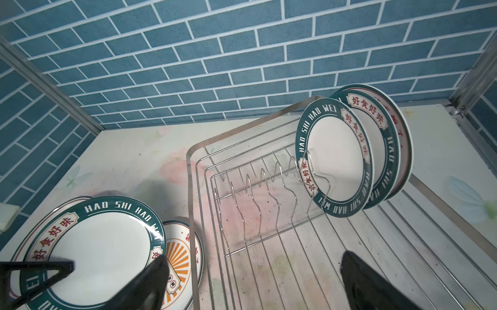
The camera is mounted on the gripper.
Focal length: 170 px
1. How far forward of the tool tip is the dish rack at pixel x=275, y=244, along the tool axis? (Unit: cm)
The dish rack is 16.5cm ahead.
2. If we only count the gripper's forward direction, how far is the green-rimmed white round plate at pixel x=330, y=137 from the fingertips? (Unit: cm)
Still 21.4cm.
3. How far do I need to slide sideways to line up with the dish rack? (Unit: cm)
Roughly 4.5cm to the right.
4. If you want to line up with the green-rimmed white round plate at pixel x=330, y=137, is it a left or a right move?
Pretty sure it's right.
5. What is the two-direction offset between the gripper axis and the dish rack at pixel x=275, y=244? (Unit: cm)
Move the gripper 4.5cm to the right and 18.8cm down.
